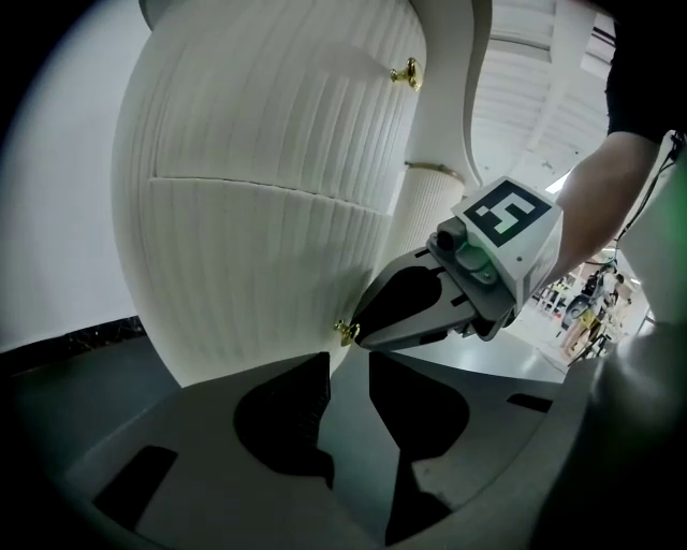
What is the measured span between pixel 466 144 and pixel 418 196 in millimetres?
302

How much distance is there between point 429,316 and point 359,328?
2.48 inches

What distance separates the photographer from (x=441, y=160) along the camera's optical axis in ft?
1.584

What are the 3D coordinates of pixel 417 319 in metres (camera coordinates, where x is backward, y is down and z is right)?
(-0.119, 0.036, 0.054)

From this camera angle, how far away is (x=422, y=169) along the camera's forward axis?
584 mm

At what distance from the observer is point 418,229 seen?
0.664 m

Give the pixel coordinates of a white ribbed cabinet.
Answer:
(269, 130)

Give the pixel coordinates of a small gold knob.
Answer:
(346, 332)

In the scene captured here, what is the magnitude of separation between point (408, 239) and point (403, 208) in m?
0.138

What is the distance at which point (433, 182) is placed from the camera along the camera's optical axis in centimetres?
57.7

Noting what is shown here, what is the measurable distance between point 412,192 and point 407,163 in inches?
6.23

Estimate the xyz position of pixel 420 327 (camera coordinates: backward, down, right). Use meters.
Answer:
(-0.115, 0.041, 0.055)

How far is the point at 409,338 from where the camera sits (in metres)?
0.119

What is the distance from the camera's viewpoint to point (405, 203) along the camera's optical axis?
666 mm

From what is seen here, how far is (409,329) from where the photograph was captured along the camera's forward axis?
4.65 inches

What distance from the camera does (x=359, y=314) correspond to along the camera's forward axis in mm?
148
